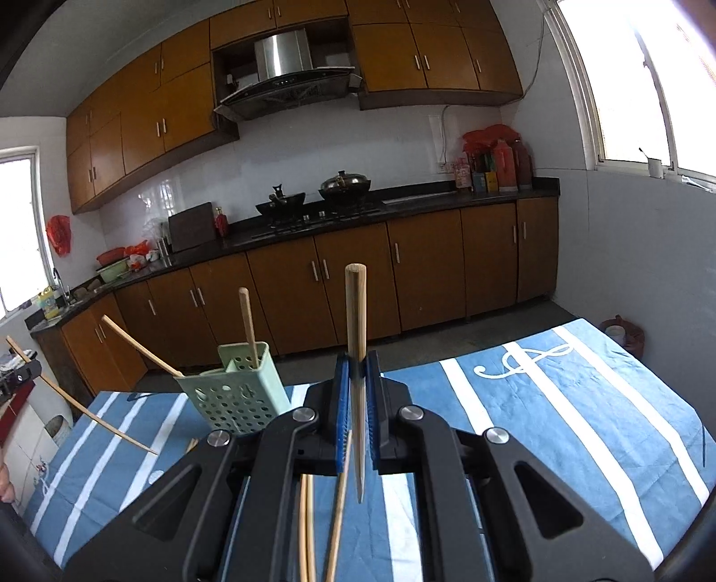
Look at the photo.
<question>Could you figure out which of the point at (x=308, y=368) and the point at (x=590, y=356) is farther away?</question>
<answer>the point at (x=308, y=368)</answer>
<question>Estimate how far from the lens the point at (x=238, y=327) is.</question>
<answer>1.53 meters</answer>
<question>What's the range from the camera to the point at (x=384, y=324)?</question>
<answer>1.59 meters</answer>
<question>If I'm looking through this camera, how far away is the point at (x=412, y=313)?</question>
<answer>1.58 meters</answer>
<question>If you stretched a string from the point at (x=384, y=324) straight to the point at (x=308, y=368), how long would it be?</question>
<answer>0.51 meters</answer>
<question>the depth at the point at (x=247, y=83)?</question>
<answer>1.48 meters</answer>
